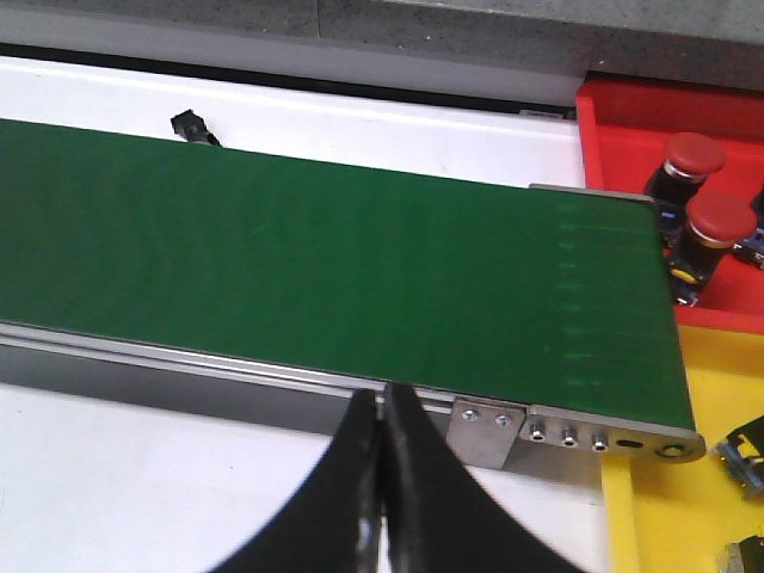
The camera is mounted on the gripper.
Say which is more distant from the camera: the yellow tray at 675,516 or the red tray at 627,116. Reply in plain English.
The red tray lies farther out.
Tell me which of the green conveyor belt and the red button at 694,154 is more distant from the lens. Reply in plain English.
The red button is the more distant one.
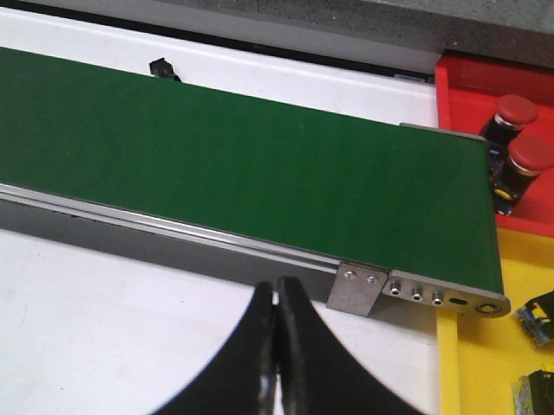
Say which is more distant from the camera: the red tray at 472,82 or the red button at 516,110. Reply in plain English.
The red tray lies farther out.
